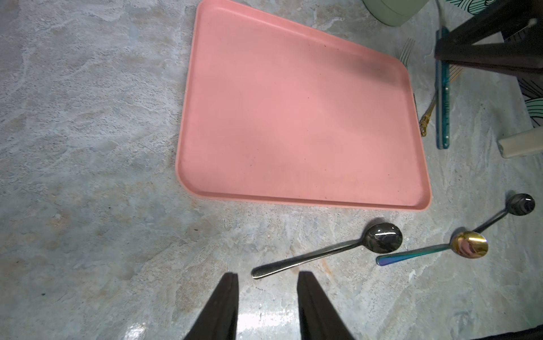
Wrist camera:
Query: If the arm is centered on the black spoon at (326, 252) and needs to be centered on the rainbow spoon at (434, 250), does it move right or left in the camera view?
Result: right
Query: If a caption for this image read 'the rainbow spoon at (434, 250) is on the left, the black spoon at (326, 252) is on the right', would the caption contain an error?
Result: yes
